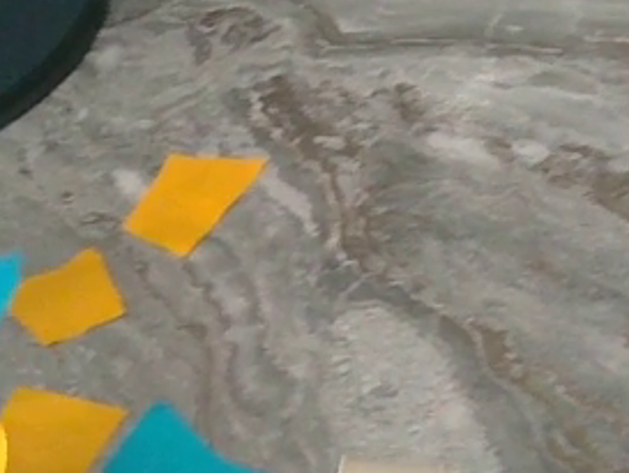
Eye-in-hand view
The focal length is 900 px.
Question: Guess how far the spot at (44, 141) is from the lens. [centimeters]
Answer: 47.5 cm.

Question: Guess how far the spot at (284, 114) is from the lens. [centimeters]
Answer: 44.9 cm.

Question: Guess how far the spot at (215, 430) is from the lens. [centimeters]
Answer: 33.9 cm.

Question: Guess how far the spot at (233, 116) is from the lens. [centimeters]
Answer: 45.6 cm.

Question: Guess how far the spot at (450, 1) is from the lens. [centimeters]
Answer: 48.2 cm.

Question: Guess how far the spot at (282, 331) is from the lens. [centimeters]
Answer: 36.2 cm.

